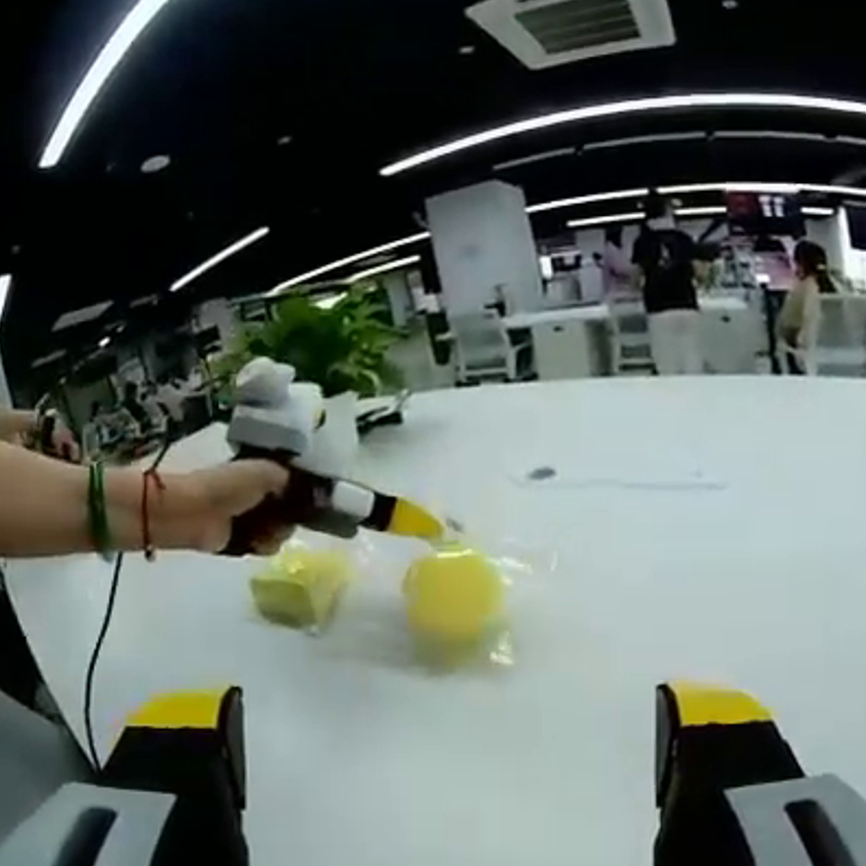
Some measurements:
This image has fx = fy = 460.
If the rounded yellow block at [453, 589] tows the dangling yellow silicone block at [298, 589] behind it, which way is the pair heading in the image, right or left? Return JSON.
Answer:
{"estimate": "right"}
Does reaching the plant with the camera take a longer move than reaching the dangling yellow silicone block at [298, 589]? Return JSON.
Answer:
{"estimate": "yes"}
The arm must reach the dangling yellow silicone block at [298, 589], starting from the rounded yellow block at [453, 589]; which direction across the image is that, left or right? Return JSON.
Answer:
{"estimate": "left"}
